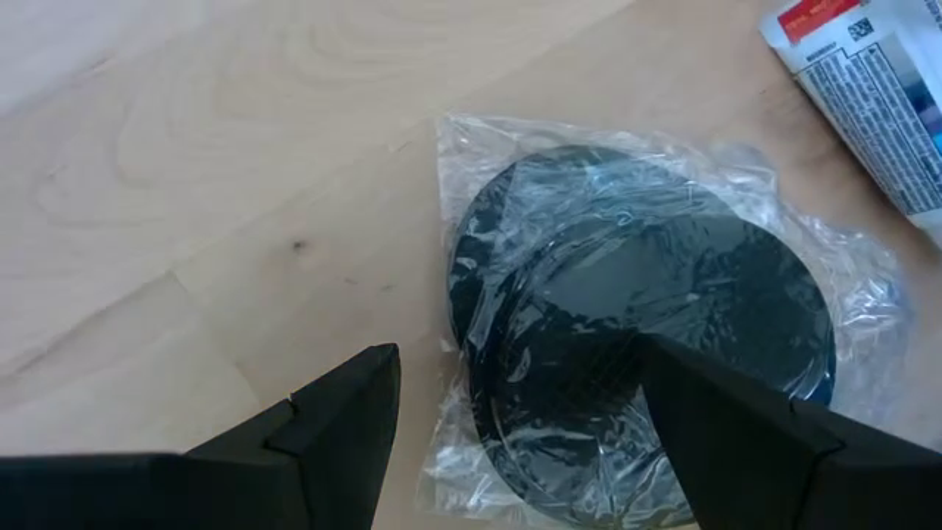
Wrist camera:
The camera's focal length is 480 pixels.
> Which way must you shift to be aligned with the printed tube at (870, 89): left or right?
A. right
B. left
A
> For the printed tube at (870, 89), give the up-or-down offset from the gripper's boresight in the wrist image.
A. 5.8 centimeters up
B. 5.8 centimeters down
A
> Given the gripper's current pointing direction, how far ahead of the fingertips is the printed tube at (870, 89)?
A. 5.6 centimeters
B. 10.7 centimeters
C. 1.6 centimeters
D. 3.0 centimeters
A
